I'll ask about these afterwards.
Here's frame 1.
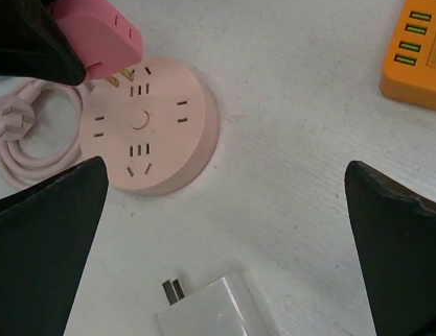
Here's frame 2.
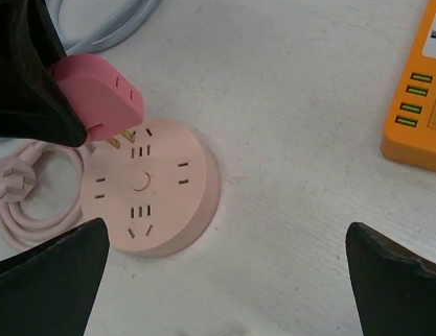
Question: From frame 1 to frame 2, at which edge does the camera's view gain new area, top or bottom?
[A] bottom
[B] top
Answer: B

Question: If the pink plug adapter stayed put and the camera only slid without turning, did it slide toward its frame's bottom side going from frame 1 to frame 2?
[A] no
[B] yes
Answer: A

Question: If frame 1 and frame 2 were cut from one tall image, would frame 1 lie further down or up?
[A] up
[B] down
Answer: B

